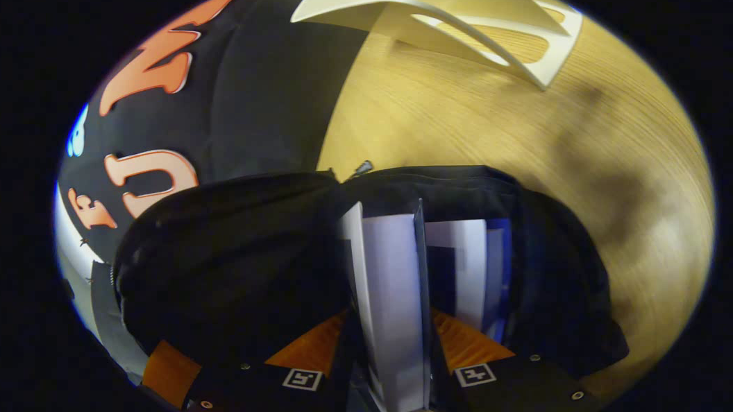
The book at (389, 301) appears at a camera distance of 85 mm.
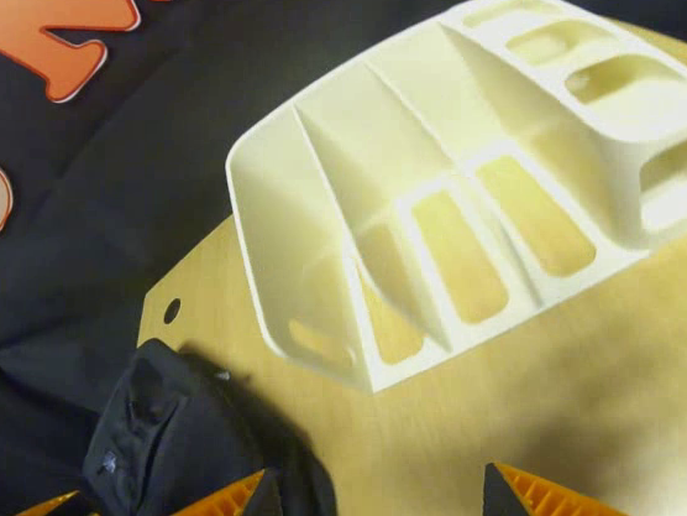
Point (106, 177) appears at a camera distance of 553 mm.
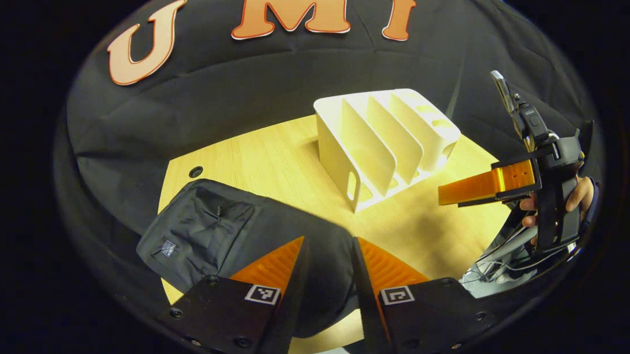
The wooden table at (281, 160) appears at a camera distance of 551 mm.
